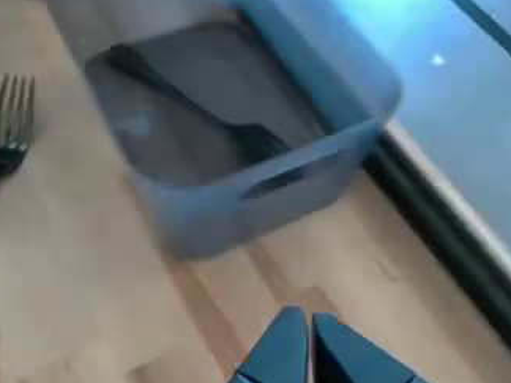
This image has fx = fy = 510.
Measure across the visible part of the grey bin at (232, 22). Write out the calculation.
Real size ≈ 15.8 cm
Opposite edges: (107, 117), (334, 6)
Apparent size = sqrt((334 - 107)^2 + (117 - 6)^2) = 253 px
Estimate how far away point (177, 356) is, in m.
0.26
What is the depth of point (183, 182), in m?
0.31
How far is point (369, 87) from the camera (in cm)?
28.2
